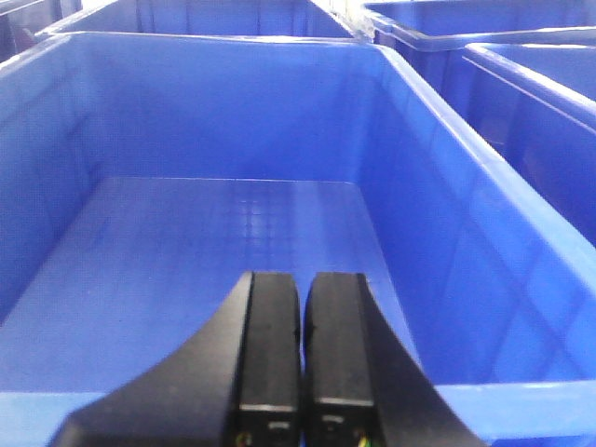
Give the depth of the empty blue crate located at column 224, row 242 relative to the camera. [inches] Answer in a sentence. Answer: The z-distance from the camera to the empty blue crate located at column 224, row 242 is 17.0 in.
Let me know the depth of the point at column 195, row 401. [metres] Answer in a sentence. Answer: The distance from the camera to the point at column 195, row 401 is 0.070 m.
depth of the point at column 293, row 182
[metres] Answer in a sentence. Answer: The distance from the camera to the point at column 293, row 182 is 0.529 m.
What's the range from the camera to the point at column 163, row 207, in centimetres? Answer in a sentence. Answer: The distance between the lens and the point at column 163, row 207 is 47.8 cm.
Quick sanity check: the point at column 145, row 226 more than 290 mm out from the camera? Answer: Yes
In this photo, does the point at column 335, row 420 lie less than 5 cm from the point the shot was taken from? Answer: No
